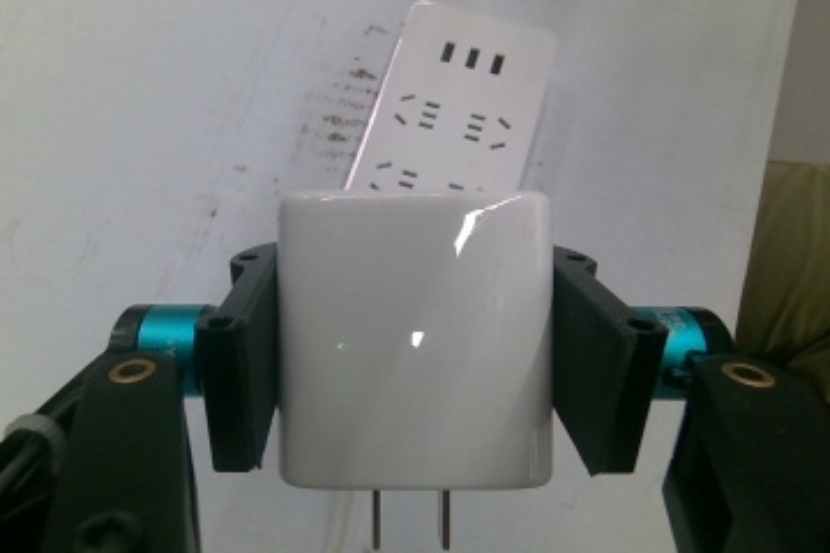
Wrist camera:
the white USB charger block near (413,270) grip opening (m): 0.05
